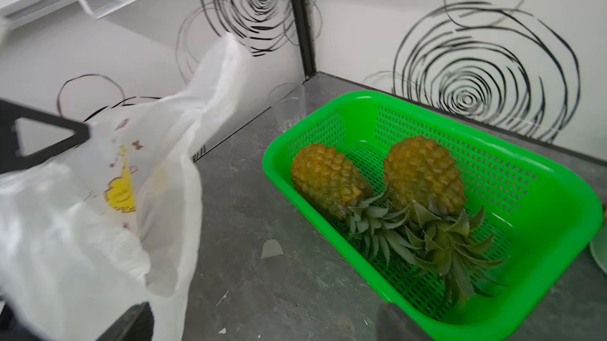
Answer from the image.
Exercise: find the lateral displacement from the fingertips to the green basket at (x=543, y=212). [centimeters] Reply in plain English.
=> Lining my fingers up with the green basket takes a sideways move of 34.7cm right.
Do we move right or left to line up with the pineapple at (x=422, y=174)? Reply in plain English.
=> The side of the gripper that the pineapple at (x=422, y=174) is on is the right.
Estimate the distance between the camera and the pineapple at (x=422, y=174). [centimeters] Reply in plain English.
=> The camera depth at the pineapple at (x=422, y=174) is 37.7cm.
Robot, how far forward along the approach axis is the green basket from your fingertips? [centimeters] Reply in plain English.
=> The axial distance from the jaws to the green basket is 22.2cm.
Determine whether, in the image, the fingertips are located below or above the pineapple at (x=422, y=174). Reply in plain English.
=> The fingertips appear below the pineapple at (x=422, y=174) in the image.
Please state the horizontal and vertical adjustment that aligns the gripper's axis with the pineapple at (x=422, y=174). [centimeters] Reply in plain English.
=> The in-plane displacement from the gripper axis to the pineapple at (x=422, y=174) amounts to 21.2cm right and 9.8cm down.
